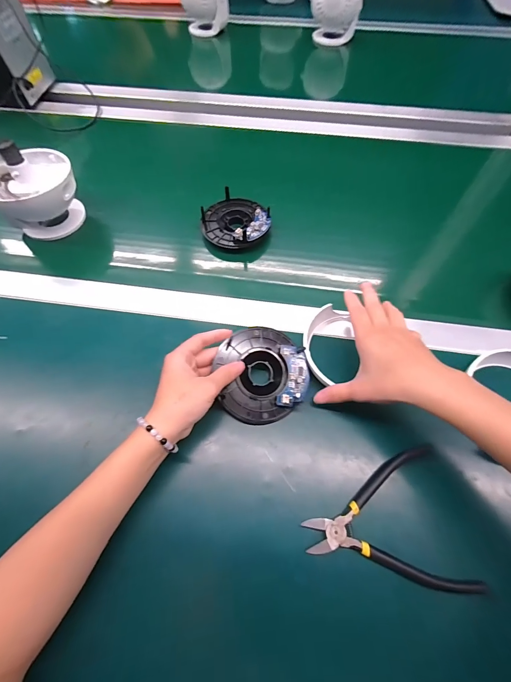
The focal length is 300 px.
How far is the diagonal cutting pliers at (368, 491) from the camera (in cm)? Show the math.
Edge pixels: (302, 522), (487, 590)
Real size across the view ≈ 18.0 cm
Apparent size = √((487 - 302)² + (590 - 522)²) = 197 px
Distance from the camera = focal length · real size / apparent size = 300 · 18.0 / 197 = 27.4 cm
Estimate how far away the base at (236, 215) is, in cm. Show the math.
Edge pixels: (201, 218), (271, 218)
Real size across the view ≈ 10.4 cm
Apparent size = 271 - 201 = 70 px
Distance from the camera = focal length · real size / apparent size = 300 · 10.4 / 70 = 44.6 cm
